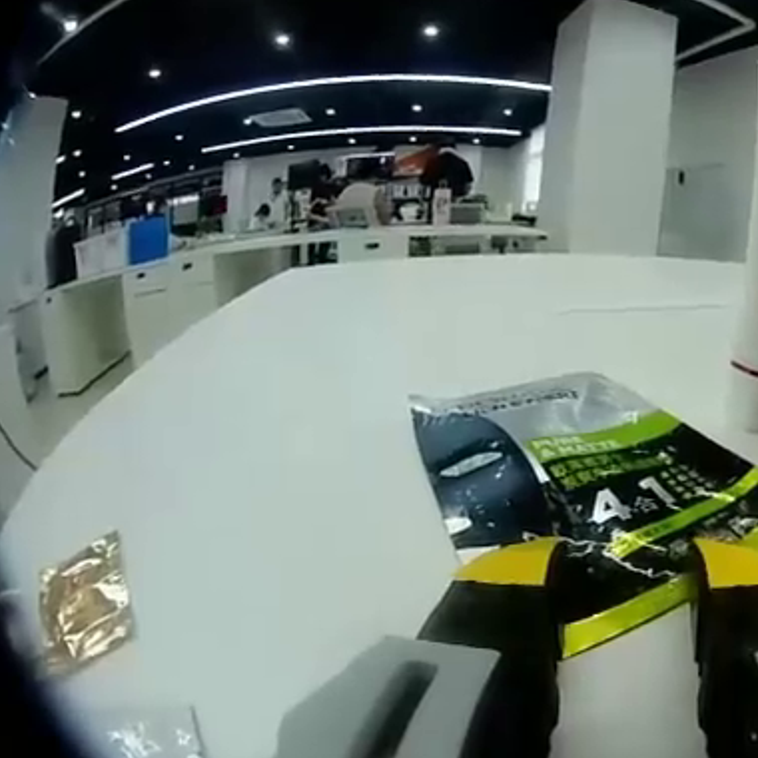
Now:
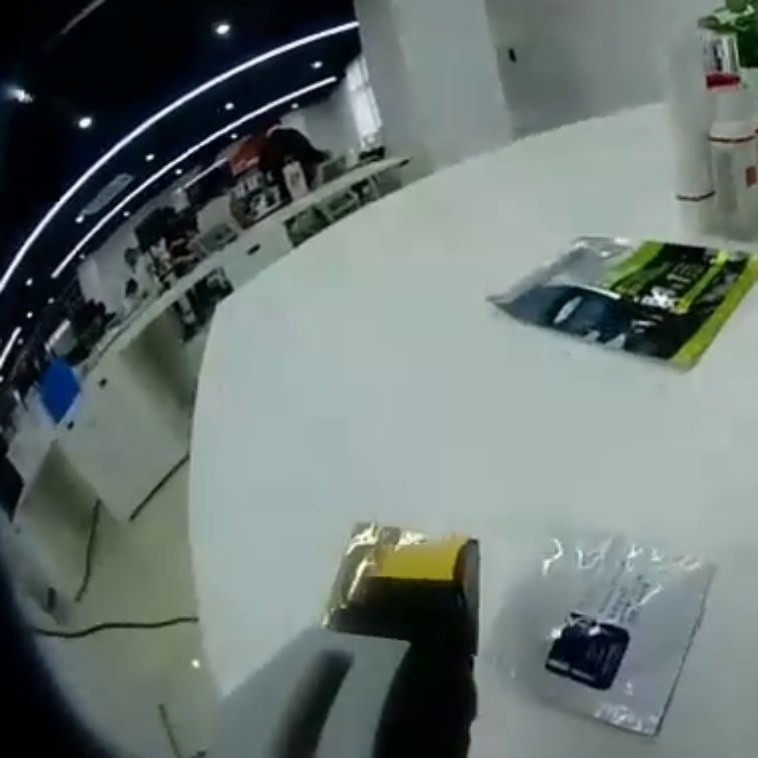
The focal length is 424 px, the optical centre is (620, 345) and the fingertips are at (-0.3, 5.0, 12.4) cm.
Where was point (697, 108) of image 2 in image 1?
out of view
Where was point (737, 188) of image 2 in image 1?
out of view
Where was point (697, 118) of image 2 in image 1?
out of view
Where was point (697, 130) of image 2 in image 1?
out of view
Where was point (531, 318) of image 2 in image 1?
[428, 452]
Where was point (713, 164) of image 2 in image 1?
out of view
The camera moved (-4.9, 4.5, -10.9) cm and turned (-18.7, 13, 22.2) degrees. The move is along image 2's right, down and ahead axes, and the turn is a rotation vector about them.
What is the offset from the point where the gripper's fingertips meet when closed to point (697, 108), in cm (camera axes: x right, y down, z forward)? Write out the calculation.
In image 1: out of view, so can't triangulate
Estimated depth: about 26.7 cm
Right of the camera: about 5.5 cm
Down from the camera: about -17.1 cm
Offset = (right, down, depth) - fingertips = (5.5, -17.1, 26.7) - (-0.3, 5.0, 12.4) = (5.8, -22.1, 14.3) cm
Is that point where the fingertips would close? no
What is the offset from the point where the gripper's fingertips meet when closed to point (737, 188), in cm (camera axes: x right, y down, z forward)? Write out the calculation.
In image 1: out of view, so can't triangulate
Estimated depth: about 28.3 cm
Right of the camera: about 8.4 cm
Down from the camera: about -11.3 cm
Offset = (right, down, depth) - fingertips = (8.4, -11.3, 28.3) - (-0.3, 5.0, 12.4) = (8.7, -16.3, 15.9) cm
Is that point where the fingertips would close? no
